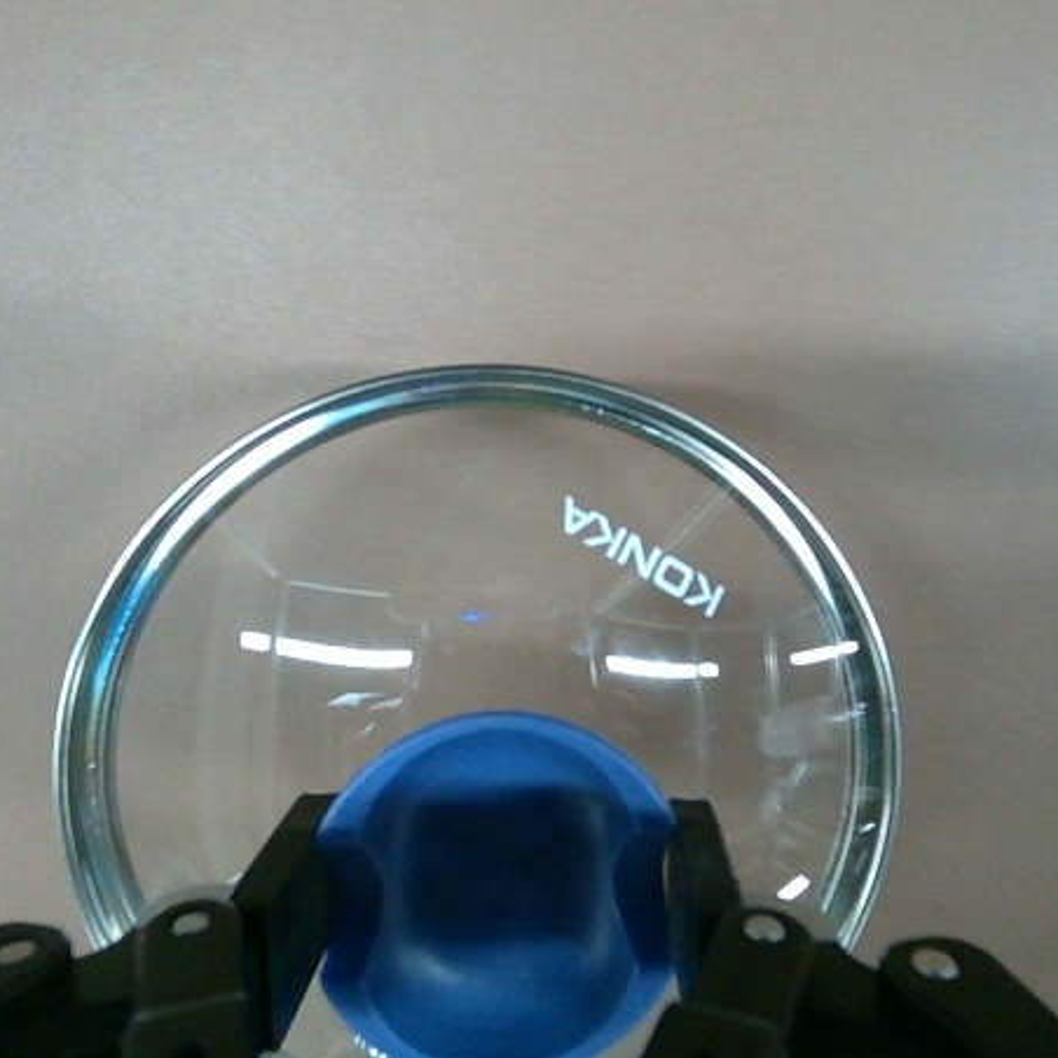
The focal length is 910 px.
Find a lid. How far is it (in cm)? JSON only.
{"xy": [436, 546], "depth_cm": 23.5}
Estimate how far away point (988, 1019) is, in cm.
9.6
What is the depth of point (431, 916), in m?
0.138
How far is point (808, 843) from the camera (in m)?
0.226
